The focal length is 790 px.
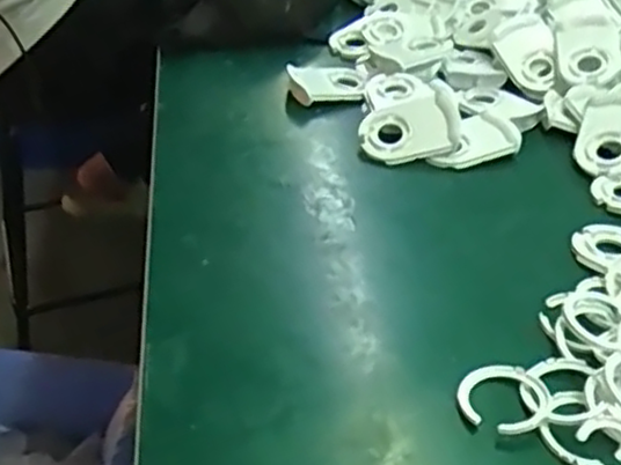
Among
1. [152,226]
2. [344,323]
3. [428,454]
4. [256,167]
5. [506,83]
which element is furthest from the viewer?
[506,83]

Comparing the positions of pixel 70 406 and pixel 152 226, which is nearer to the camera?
pixel 152 226

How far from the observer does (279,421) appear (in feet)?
1.481

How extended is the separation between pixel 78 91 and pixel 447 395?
941mm

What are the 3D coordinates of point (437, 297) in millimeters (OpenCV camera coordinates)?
(88, 45, 548)

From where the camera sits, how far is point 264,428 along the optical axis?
447 millimetres

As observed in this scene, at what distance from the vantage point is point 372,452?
0.438 metres

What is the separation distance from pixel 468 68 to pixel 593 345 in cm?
38.3

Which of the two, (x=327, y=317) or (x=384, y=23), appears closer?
(x=327, y=317)

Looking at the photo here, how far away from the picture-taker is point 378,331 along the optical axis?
51.4 centimetres

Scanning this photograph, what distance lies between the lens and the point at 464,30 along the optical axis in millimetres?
864

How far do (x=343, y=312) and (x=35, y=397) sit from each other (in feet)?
3.017

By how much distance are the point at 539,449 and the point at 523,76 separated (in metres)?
0.437

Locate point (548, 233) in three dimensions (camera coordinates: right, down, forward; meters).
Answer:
(0.181, 0.000, 0.604)

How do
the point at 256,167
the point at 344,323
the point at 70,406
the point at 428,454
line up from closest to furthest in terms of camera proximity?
the point at 428,454
the point at 344,323
the point at 256,167
the point at 70,406

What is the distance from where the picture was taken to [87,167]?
1.698m

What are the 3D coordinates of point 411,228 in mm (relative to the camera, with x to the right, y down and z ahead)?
(78, -3, 607)

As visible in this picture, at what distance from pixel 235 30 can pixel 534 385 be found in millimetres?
546

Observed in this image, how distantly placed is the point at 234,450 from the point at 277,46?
1.709 feet

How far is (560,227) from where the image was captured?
1.999ft

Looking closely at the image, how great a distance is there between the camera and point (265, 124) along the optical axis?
0.720m

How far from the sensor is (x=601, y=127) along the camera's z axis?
0.683m

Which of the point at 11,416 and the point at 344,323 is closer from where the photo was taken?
the point at 344,323
